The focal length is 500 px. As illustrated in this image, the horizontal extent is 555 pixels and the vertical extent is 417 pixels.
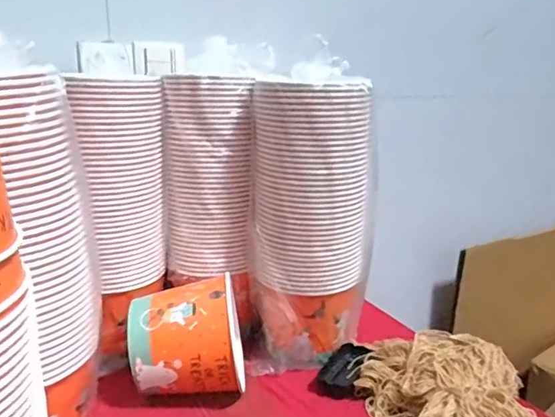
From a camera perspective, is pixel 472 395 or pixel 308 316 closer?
pixel 472 395

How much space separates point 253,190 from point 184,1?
0.56 meters

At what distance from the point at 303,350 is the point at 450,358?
21.0 cm

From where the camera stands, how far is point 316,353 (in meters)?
0.77

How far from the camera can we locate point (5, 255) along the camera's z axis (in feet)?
1.11

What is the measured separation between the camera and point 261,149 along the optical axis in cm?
71.8

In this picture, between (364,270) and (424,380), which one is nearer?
(424,380)

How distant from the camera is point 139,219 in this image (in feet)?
2.39

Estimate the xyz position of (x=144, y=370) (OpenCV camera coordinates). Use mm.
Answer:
(-170, 207, 649)

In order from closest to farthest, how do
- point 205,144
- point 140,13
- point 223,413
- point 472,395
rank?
point 472,395
point 223,413
point 205,144
point 140,13

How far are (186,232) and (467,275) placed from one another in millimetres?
1607

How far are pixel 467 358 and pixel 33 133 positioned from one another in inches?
23.45

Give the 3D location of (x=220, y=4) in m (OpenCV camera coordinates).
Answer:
(-0.120, -0.432, 1.063)

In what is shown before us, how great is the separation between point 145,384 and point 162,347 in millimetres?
52

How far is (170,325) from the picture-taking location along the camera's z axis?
0.66 meters

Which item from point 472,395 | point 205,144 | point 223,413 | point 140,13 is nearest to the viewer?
point 472,395

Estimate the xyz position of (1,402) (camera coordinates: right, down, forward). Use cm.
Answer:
(-20.3, 14.2, 37.4)

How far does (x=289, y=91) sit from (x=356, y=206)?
18.8 cm

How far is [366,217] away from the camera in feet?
2.49

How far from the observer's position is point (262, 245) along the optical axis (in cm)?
73.2

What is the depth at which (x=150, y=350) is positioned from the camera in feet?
2.13

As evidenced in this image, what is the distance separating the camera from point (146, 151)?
73.1 centimetres

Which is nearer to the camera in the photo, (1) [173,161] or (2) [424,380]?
(2) [424,380]
